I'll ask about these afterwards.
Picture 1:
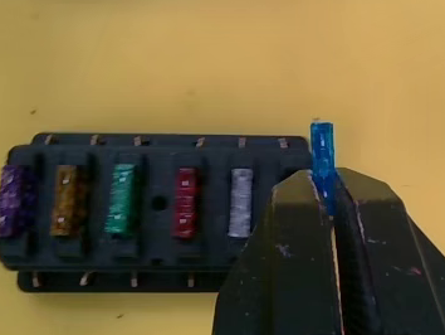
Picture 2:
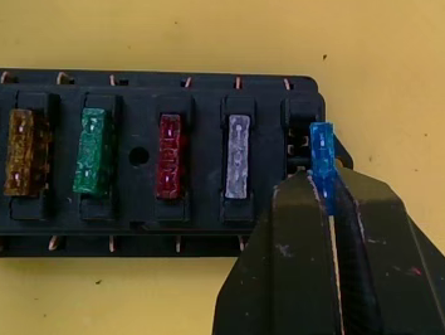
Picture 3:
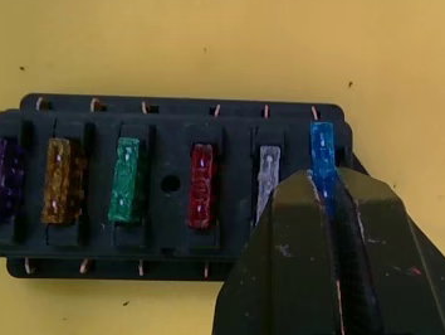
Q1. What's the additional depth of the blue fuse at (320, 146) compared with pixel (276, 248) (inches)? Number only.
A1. 1.6

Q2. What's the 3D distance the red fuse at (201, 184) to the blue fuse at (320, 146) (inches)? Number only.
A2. 1.2

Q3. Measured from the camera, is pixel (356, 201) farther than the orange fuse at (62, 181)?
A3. no

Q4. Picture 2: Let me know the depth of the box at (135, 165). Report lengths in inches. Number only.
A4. 5.0

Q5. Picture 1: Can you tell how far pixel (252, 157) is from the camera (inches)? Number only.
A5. 6.0

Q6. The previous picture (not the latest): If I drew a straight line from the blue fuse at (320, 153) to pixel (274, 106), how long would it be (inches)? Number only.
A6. 0.9

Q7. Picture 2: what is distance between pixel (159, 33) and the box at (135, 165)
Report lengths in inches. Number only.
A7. 1.9

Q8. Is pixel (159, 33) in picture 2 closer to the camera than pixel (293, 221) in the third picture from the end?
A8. no

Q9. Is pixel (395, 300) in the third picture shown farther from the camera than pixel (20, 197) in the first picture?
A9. no

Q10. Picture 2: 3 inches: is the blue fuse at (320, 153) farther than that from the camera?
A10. yes

